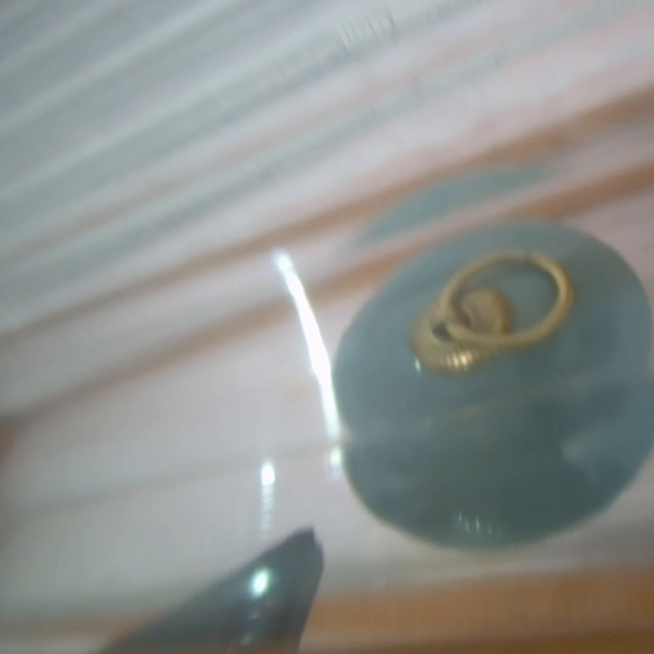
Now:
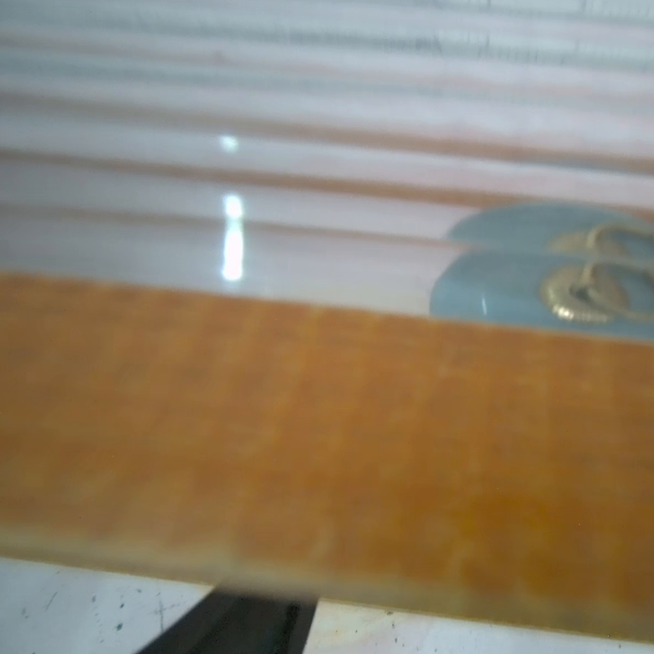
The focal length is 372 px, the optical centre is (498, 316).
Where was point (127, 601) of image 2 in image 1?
out of view
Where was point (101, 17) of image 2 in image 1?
[100, 201]
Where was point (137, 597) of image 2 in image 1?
out of view
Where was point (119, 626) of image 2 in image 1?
out of view
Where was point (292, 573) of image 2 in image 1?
moved
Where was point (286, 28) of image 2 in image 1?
[229, 132]
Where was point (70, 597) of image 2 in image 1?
out of view
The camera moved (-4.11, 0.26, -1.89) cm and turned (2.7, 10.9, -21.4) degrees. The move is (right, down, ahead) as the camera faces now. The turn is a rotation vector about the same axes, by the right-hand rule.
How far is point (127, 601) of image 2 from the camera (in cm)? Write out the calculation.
Match in image 1: out of view, so can't triangulate
Estimated depth ≈ 15.4 cm
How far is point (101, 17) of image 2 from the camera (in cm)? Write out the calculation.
Match in image 1: (100, 201)
Lens distortion: small, but non-square pixels can throw off triangulation
Estimated depth ≈ 27.7 cm
